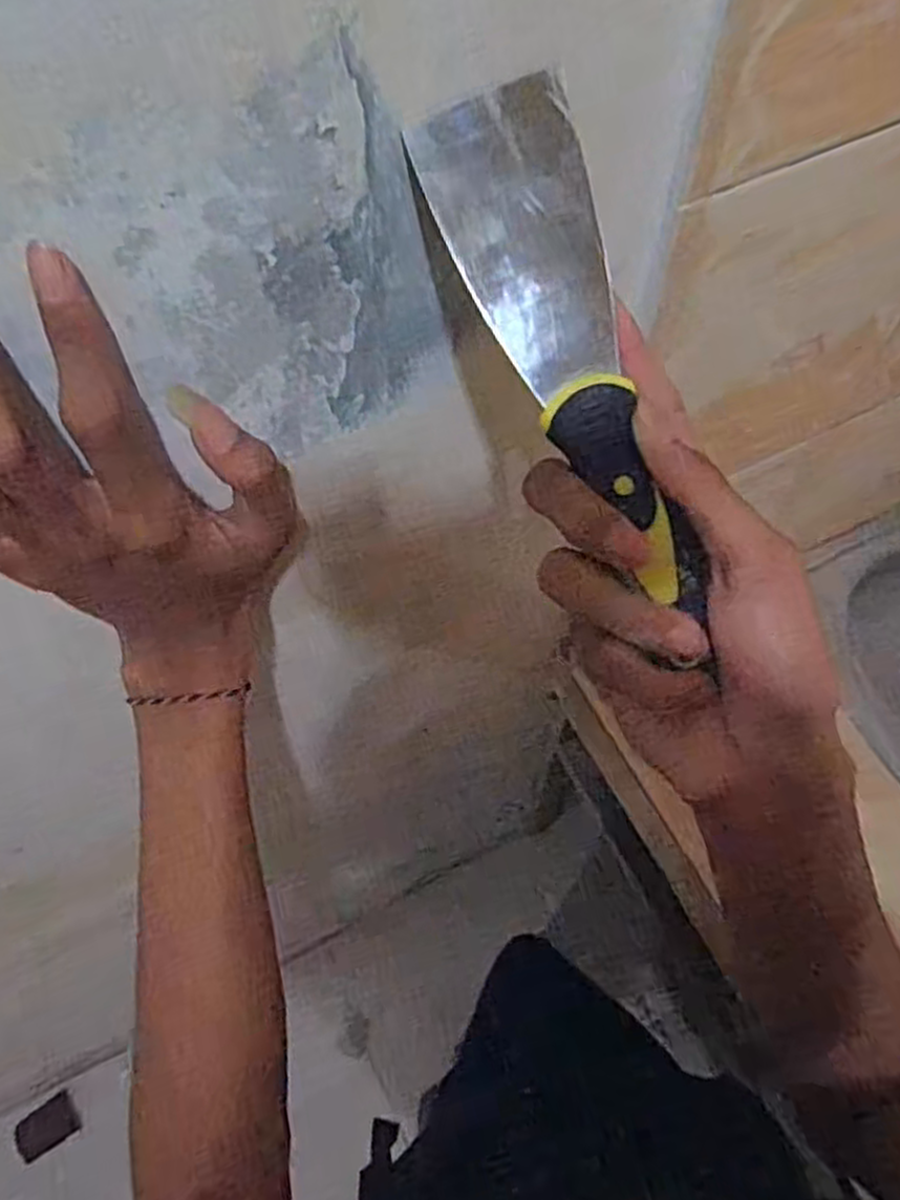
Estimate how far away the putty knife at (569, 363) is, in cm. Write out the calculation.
Edges: (516, 79), (702, 626)
Actual span across the line of sight ~ 18.3 cm
Span in pixels = sqrt((702 - 516)**2 + (626 - 79)**2) = 578 px
Focal length ~ 790 px
Distance from the camera = focal length * actual span / span in pixels = 790 * 18.3 / 578 = 25.0 cm
